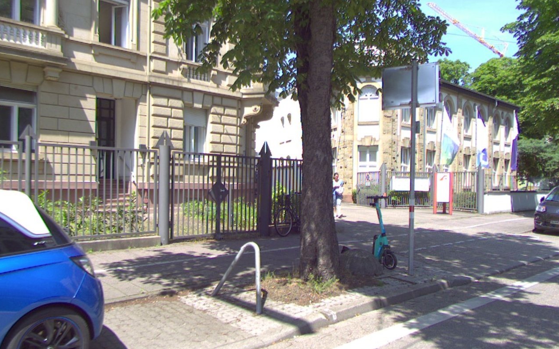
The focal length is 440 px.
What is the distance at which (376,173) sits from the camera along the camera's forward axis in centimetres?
2674

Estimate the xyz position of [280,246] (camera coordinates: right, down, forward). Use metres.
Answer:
(0.00, 1.50, 9.47)

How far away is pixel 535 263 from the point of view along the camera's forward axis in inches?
367

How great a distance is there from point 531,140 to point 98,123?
1667 inches

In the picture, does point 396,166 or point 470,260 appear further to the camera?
point 396,166

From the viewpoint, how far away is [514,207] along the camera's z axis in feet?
74.8

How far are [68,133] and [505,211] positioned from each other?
62.6ft

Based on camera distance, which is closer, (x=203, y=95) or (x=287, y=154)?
(x=203, y=95)

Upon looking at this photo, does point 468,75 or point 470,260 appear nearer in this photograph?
point 470,260

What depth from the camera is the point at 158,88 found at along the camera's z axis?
1528 cm

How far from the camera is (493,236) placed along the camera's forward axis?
13.1 m

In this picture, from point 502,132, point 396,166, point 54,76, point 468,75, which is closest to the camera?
point 54,76

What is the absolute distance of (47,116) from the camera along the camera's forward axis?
505 inches

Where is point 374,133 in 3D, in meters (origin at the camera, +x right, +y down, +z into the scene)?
(5.56, -2.33, 26.58)

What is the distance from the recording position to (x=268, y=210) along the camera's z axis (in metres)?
11.2

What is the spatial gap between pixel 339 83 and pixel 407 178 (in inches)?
678

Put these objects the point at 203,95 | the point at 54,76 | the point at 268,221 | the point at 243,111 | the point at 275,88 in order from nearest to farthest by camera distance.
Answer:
the point at 275,88, the point at 268,221, the point at 54,76, the point at 203,95, the point at 243,111

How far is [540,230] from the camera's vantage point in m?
15.5

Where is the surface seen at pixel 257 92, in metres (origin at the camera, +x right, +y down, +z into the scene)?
(-0.91, -3.18, 17.75)

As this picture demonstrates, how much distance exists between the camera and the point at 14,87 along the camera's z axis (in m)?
12.4

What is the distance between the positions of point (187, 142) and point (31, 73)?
239 inches

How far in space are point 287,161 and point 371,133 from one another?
13.1 meters

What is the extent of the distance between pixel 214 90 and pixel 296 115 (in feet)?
63.5
